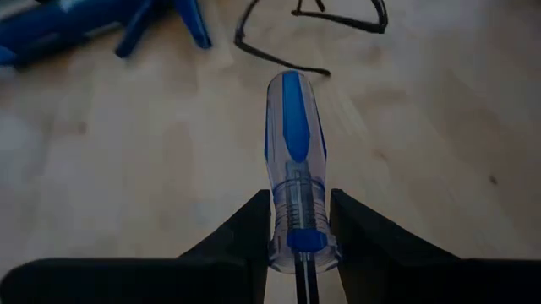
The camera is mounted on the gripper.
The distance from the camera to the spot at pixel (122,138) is 26.9 cm.
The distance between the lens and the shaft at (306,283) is 7.7 cm.
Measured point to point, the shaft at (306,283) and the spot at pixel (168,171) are 18.9 cm apart.
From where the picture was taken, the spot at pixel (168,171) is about 23.6 cm away.
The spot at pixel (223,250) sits 6.1 cm from the camera.
